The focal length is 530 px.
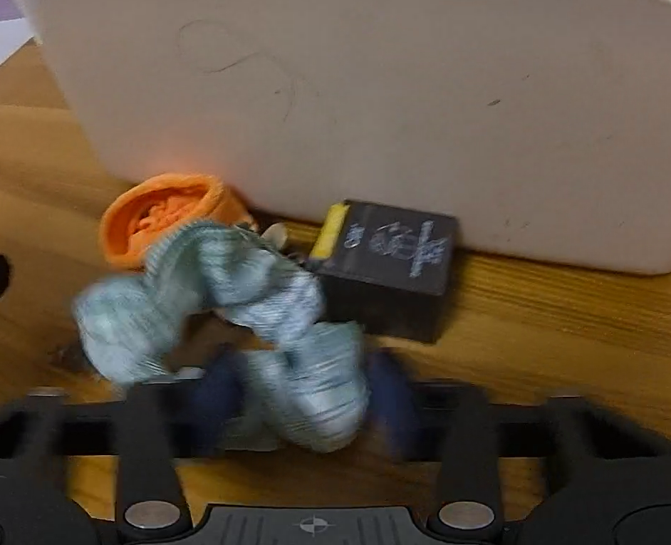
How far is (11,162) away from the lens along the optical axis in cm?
26.2

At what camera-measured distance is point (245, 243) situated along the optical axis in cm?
14.7

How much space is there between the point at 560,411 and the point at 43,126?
0.311 meters

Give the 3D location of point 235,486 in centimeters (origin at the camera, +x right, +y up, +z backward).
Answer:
(-3.0, -6.7, -15.4)

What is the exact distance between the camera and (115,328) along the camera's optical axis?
0.473 feet

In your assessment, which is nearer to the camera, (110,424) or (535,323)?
(110,424)

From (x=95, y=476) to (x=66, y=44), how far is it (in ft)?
0.475

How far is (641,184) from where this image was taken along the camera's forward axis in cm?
13.9

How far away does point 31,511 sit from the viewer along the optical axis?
5.3 centimetres

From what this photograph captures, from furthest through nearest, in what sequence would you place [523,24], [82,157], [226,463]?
[82,157] > [226,463] > [523,24]

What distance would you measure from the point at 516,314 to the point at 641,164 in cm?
7.2

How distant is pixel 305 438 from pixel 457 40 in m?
0.105

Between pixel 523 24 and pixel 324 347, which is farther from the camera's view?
pixel 324 347

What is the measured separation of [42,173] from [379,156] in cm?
19.5

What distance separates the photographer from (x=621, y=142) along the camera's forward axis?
0.420 feet

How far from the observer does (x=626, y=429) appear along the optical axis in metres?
0.077

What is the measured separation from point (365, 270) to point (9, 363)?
147 mm

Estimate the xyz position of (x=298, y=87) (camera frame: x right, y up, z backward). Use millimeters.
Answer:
(-10, 52, -143)

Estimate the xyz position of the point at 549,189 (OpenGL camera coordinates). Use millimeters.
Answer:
(66, 24, -152)

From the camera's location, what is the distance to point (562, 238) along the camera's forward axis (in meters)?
0.171

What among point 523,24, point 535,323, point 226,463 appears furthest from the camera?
point 535,323

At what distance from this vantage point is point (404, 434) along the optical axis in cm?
9.4

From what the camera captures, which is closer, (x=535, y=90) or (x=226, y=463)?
(x=535, y=90)
